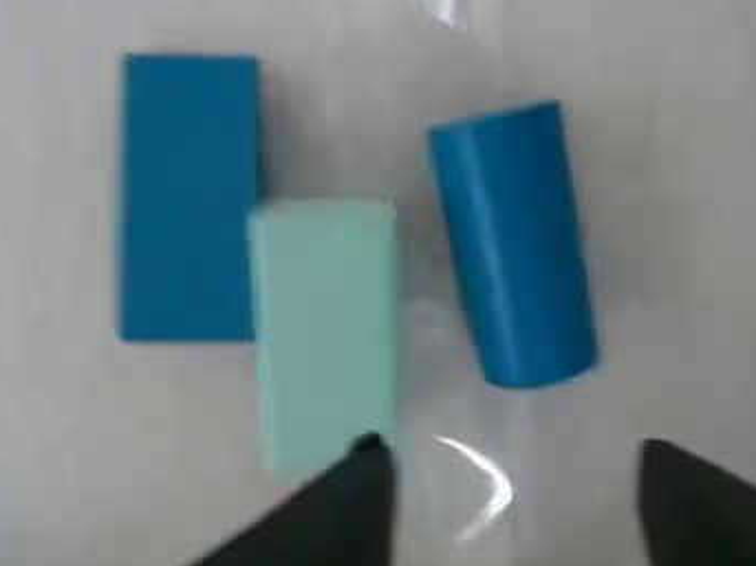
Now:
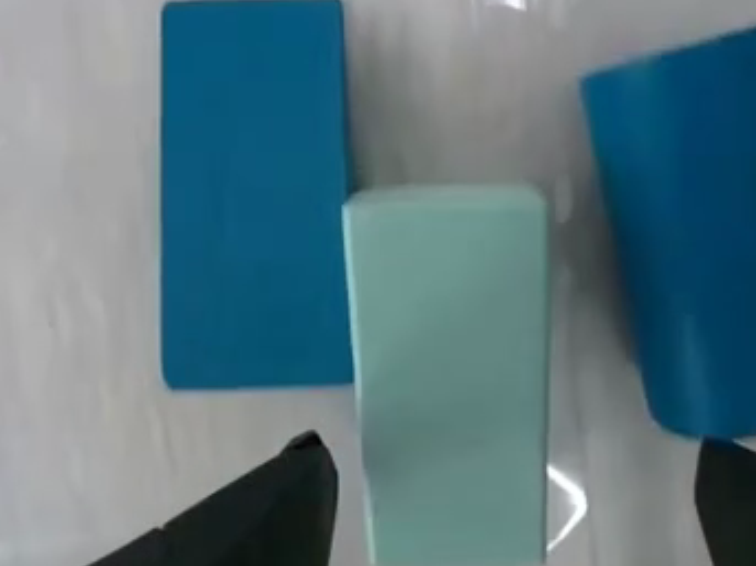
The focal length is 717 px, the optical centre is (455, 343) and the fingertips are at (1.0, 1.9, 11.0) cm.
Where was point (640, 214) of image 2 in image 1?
[467, 230]
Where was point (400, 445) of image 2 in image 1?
[294, 387]
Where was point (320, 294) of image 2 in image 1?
[235, 275]
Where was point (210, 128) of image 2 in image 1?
[159, 151]
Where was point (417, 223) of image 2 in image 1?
[302, 226]
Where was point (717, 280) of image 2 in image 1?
[514, 274]
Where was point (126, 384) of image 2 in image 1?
[85, 335]
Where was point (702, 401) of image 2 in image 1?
[513, 362]
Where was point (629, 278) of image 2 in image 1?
[459, 268]
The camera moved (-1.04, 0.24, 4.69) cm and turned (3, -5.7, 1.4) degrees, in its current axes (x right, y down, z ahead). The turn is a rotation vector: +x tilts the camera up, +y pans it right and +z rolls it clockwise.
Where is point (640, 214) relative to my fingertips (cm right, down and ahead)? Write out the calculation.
In image 1: (467, 230)
Lens distortion: small
Without the rotation = (467, 230) rotated by (-3, 5.7, -1.4) degrees = (536, 266)
Shift in x = 536 - 640 = -104 px
Pixels from centre = 536 - 455 = 81 px
Depth = (focal length * move right - pixels from centre * move ahead) / shift = (717 * (-1.04) - 81 * 4.69) / (-104) = (-745.68 - 379.89) / (-104) = -1125.57 / (-104) = 10.8 cm
Right of the camera = (x - centre x) * depth / focal length = (640 - 455) * 10.8 / 717 = 2.8 cm
Down from the camera = (y - centre y) * depth / focal length = (214 - 343) * 10.8 / 717 = -1.9 cm
Offset = (right, down, depth) - fingertips = (2.8, -1.9, 10.8) - (1.0, 1.9, 11.0) = (1.8, -3.8, -0.2) cm
Between the fingers? no
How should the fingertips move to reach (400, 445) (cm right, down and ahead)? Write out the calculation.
In image 1: (294, 387)
Lens distortion: small
Without the rotation = (294, 387) rotated by (-3, 5.7, -1.4) degrees = (369, 427)
Shift in x = 369 - 400 = -31 px
Pixels from centre = 369 - 455 = -86 px
Depth = (focal length * move right - pixels from centre * move ahead) / shift = (717 * (-1.04) - (-86) * 4.69) / (-31) = (-745.68 - (-403.34)) / (-31) = -342.34 / (-31) = 11.0 cm
Right of the camera = (x - centre x) * depth / focal length = (400 - 455) * 11.0 / 717 = -0.8 cm
Down from the camera = (y - centre y) * depth / focal length = (445 - 343) * 11.0 / 717 = 1.6 cm
Offset = (right, down, depth) - fingertips = (-0.8, 1.6, 11.0) - (1.0, 1.9, 11.0) = (-1.8, -0.3, 0.0) cm
Between the fingers? yes
